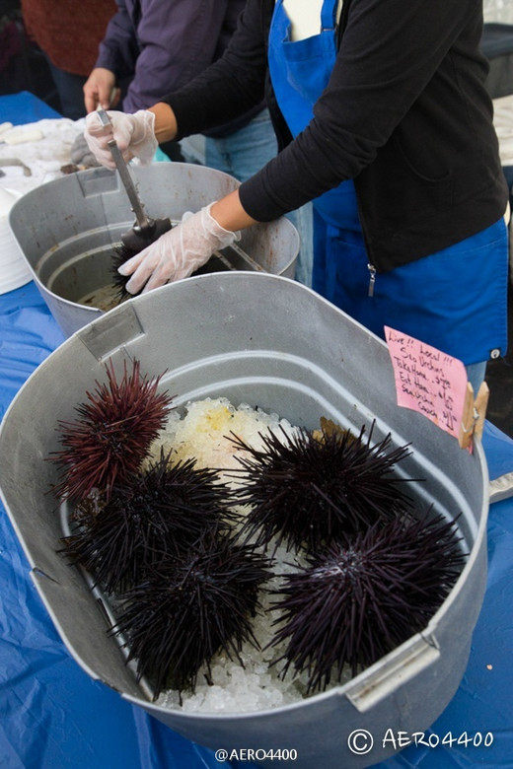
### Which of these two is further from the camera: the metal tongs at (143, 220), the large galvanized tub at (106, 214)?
The large galvanized tub

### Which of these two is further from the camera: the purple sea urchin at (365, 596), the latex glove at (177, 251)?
The latex glove

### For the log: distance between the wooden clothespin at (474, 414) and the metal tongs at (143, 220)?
0.771 m

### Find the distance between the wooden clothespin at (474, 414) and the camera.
0.751 m

